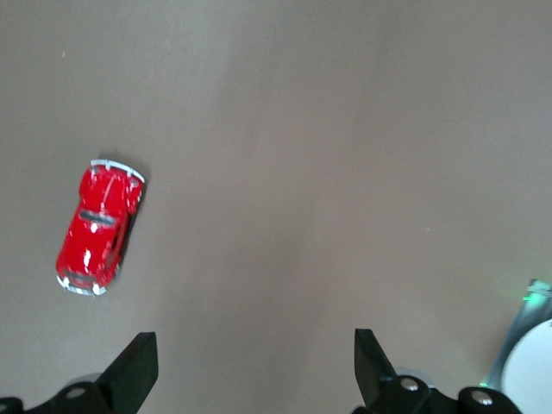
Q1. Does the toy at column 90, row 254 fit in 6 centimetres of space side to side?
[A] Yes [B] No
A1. A

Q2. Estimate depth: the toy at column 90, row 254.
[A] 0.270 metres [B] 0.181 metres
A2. A

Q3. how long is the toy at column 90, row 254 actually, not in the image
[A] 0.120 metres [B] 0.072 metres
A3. A

